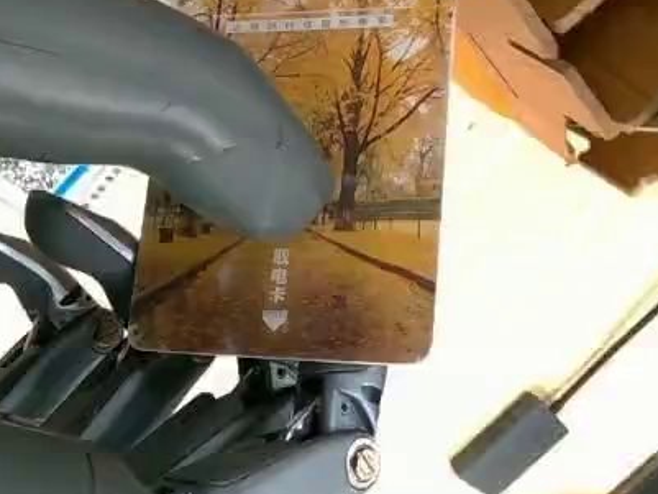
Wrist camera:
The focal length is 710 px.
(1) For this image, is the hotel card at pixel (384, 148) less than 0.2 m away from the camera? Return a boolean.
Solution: true
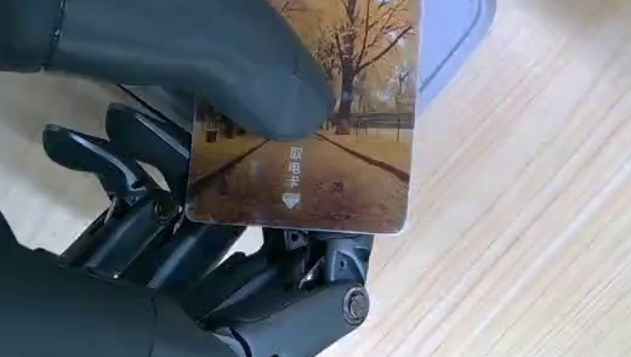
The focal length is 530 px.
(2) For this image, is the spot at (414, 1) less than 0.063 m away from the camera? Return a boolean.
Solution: false
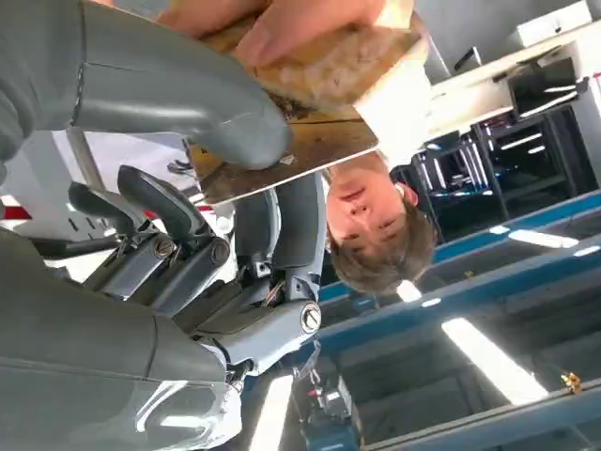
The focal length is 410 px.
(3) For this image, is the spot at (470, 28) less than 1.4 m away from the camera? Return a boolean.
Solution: false
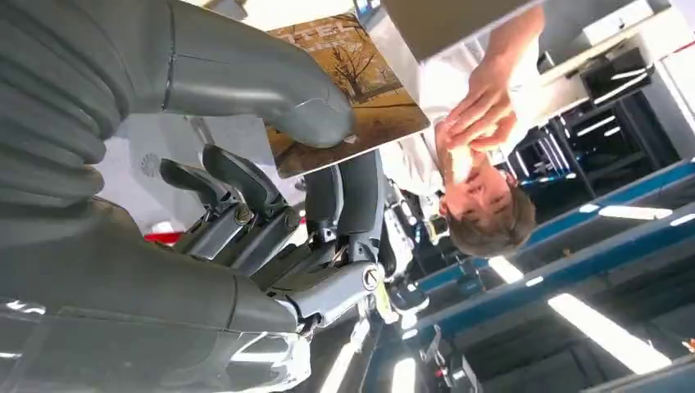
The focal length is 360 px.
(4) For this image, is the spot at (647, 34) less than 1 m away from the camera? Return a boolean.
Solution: false
